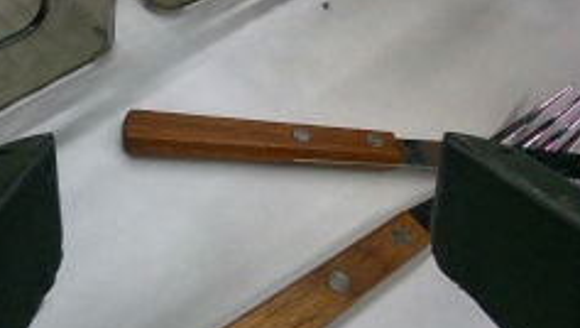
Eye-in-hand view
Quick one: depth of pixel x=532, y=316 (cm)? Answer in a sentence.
Pixel x=532, y=316 appears at a camera distance of 8.5 cm.

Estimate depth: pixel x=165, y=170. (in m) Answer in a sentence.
The estimated depth of pixel x=165, y=170 from the camera is 0.179 m.

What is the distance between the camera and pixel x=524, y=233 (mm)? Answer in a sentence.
The distance between the lens and pixel x=524, y=233 is 83 mm.

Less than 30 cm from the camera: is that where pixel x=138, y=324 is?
Yes

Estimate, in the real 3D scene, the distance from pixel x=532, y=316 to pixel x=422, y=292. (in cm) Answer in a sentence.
distance from pixel x=532, y=316 to pixel x=422, y=292 is roughly 9.8 cm

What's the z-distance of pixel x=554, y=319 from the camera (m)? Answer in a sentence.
In camera coordinates, pixel x=554, y=319 has a depth of 0.081 m.

